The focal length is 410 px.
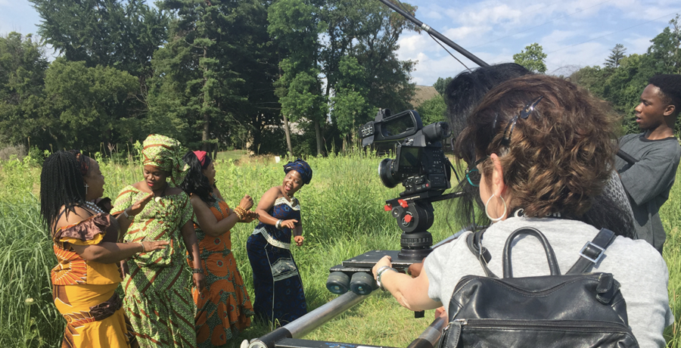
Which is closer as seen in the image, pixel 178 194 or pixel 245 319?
pixel 178 194

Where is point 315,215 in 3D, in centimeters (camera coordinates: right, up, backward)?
(-35, -58, -583)

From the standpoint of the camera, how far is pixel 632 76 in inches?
1519

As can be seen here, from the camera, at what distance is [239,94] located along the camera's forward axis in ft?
111

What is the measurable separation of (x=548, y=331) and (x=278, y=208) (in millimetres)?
3273

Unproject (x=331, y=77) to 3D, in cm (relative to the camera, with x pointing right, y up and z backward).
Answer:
(-71, 791, -3400)

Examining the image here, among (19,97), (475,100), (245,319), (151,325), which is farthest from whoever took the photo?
(19,97)

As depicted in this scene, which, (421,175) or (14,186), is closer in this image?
(421,175)

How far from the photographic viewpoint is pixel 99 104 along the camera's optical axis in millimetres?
28875

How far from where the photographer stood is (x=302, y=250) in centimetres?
538

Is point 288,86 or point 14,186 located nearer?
point 14,186

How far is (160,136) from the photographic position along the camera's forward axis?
10.3 ft

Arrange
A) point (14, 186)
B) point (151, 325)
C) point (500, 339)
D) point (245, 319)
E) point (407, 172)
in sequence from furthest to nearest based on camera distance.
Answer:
point (14, 186) > point (245, 319) > point (151, 325) > point (407, 172) > point (500, 339)

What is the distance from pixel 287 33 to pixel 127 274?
105 feet

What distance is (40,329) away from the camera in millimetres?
3152

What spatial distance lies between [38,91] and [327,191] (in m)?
30.9

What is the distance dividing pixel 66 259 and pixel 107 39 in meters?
41.1

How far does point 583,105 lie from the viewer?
1.05 meters

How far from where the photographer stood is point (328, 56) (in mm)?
35531

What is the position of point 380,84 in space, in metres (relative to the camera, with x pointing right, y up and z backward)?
(3.38, 7.62, -35.25)

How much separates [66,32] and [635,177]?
4407 centimetres

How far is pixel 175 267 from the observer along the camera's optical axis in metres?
3.08

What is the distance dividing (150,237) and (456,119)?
7.92ft
